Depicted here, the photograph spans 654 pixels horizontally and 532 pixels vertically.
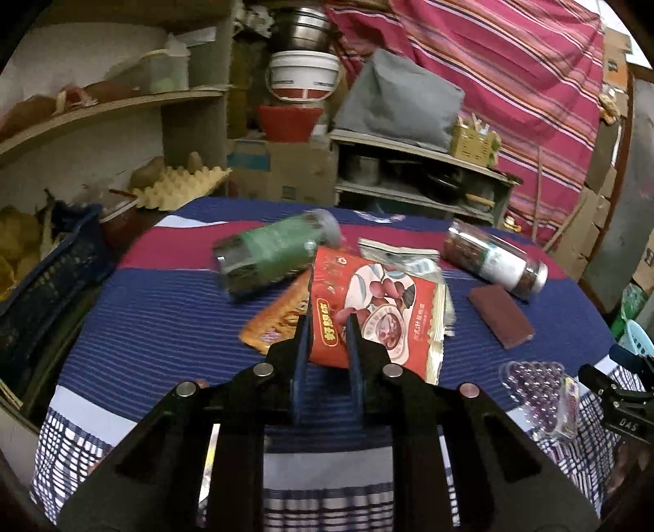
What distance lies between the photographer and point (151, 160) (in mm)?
639

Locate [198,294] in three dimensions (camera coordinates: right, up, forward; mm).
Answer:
(-126, -33, 222)

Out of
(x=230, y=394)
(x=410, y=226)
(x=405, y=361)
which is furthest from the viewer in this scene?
(x=410, y=226)

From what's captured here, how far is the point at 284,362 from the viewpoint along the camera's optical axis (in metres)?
0.080

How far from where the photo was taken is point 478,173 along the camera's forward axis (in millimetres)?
881

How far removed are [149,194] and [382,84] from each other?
86.3cm

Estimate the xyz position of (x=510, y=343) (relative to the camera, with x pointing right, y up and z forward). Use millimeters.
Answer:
(183, -82, 194)

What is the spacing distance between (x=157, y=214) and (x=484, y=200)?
104.3 cm

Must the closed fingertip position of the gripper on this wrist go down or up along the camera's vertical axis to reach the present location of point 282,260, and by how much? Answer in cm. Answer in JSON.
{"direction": "up", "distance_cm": 3.5}

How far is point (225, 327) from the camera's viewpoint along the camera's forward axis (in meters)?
0.196

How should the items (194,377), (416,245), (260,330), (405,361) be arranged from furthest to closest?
(416,245), (260,330), (194,377), (405,361)

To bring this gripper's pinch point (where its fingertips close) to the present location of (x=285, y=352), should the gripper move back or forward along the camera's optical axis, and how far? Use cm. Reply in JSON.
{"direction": "back", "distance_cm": 4.5}

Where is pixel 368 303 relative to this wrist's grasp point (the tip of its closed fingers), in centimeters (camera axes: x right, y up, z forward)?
(2.3, 1.2, 0.4)

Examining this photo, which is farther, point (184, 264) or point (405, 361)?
point (184, 264)

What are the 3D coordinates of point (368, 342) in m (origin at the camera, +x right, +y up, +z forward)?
(0.016, -0.032, 0.094)

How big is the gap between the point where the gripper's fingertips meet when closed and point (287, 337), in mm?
76

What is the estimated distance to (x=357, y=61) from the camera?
92.4 cm

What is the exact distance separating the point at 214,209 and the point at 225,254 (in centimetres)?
16.9

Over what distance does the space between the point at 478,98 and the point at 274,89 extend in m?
0.983

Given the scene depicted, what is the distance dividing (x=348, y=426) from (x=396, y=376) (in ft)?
0.334

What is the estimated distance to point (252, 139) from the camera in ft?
2.442

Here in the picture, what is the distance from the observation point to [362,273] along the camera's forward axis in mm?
143

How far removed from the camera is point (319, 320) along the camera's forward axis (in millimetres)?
114

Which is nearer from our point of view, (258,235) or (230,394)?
(230,394)

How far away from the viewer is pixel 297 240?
0.235 metres

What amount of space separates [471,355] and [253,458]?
0.216 m

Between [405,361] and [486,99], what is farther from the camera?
[486,99]
